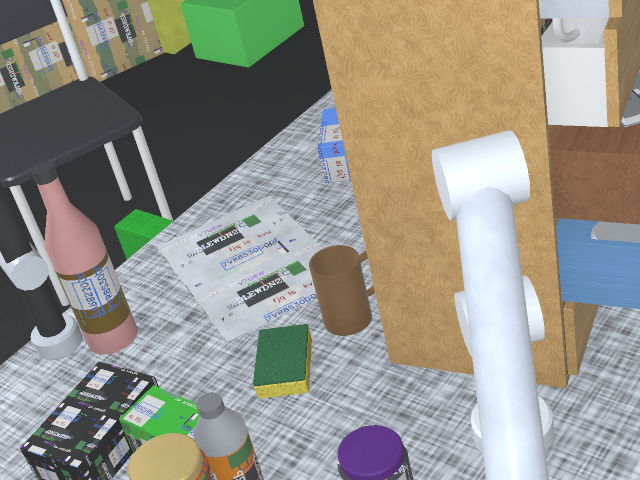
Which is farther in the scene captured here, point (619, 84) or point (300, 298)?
point (300, 298)

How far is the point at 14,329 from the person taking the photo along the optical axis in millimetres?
3060

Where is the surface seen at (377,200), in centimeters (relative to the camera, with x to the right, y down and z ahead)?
(6.7, -4.6, 121.6)

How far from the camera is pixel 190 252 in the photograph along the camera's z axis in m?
1.677

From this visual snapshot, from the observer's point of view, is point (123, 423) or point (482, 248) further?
point (123, 423)

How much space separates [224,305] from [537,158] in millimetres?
615

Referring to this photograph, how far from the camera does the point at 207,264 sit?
1642mm

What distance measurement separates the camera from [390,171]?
118.2 cm

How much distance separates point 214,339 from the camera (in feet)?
4.896

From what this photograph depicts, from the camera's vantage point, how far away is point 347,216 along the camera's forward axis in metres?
1.672

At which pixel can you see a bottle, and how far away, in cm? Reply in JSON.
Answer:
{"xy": [225, 440], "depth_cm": 118.0}

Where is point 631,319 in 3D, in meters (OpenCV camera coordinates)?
(0.406, 0.104, 1.360)

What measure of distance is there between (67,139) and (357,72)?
6.526 ft

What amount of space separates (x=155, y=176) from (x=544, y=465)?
229.2 cm

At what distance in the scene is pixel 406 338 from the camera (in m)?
1.342

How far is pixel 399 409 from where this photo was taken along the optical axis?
1313mm

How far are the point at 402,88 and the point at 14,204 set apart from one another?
2.787 meters

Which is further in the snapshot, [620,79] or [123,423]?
[123,423]
